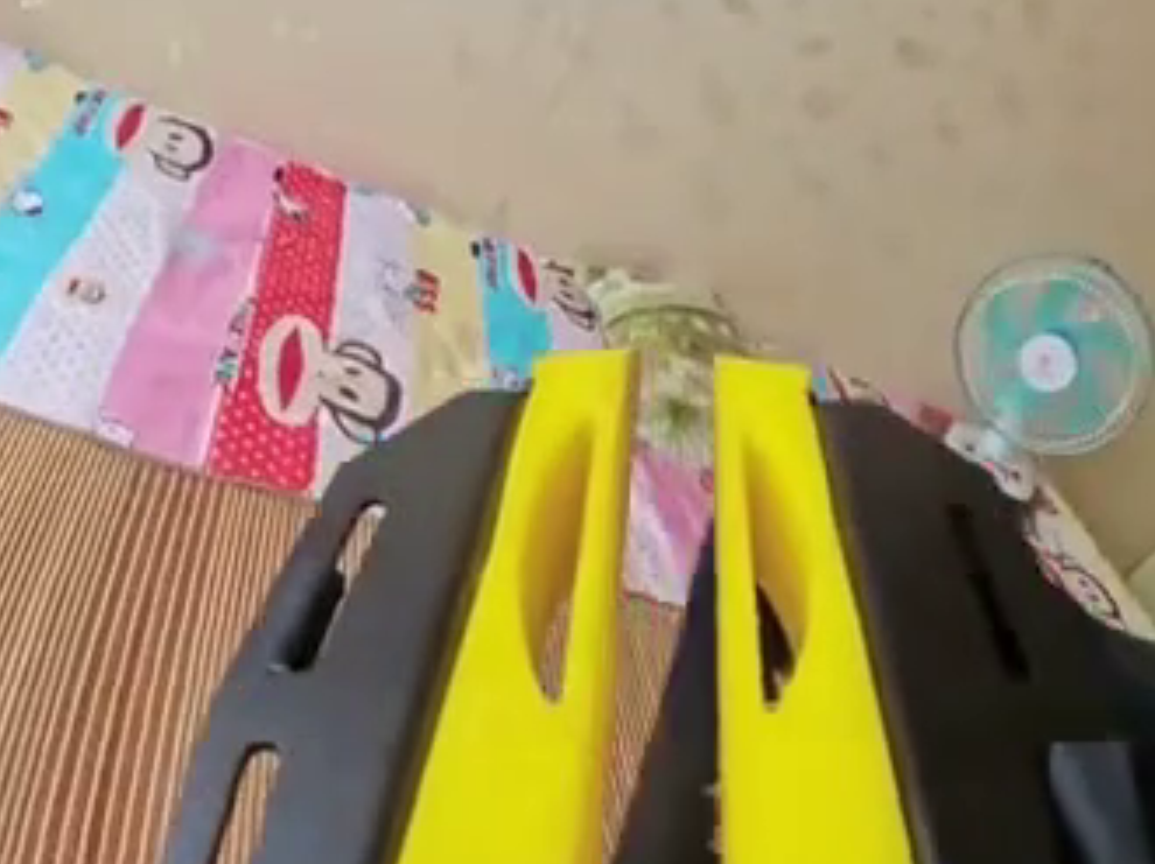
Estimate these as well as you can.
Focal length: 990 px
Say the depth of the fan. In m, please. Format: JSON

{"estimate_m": 2.15}

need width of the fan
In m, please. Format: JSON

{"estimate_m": 0.45}

